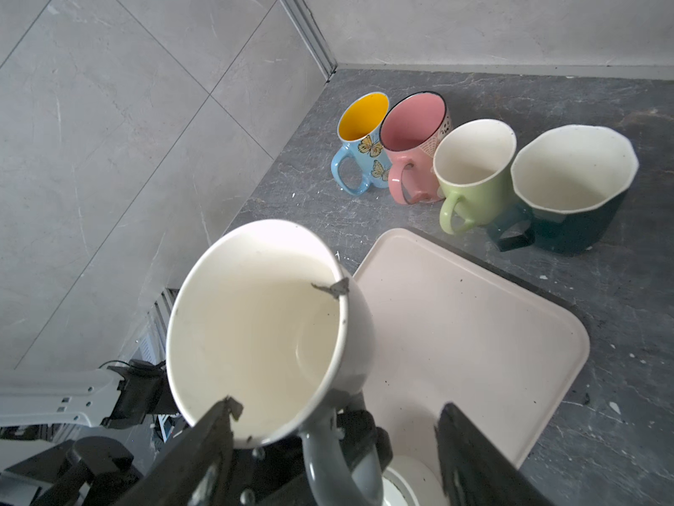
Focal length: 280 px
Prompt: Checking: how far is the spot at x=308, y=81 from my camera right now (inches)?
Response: 30.8

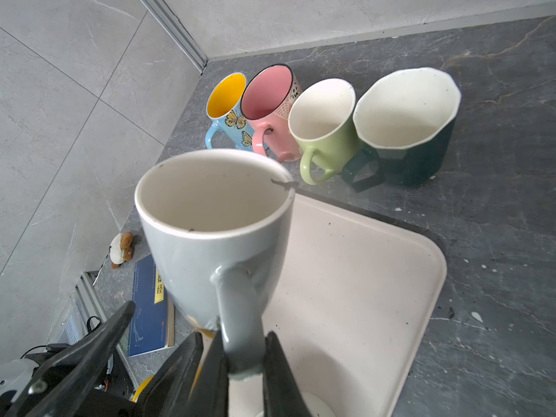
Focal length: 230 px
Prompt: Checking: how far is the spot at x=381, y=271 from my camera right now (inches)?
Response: 11.8

